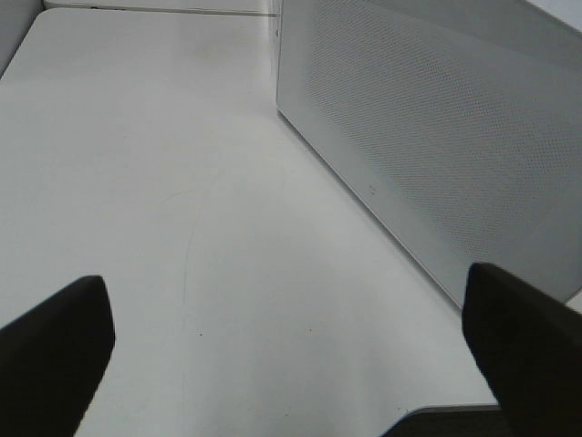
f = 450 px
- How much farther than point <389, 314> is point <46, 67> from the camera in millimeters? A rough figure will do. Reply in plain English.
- The gap is 180 millimetres.
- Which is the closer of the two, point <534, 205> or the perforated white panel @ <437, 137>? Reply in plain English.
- Point <534, 205>, I think.
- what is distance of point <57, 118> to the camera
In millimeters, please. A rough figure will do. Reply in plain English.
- Somewhere near 517 millimetres.
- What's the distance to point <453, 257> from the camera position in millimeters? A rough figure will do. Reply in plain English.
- I'd estimate 370 millimetres.
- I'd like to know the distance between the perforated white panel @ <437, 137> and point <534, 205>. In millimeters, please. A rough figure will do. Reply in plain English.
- approx 83 millimetres
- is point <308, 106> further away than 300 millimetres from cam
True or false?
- True
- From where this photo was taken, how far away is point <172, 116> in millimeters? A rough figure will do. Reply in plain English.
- It's roughly 531 millimetres from the lens.
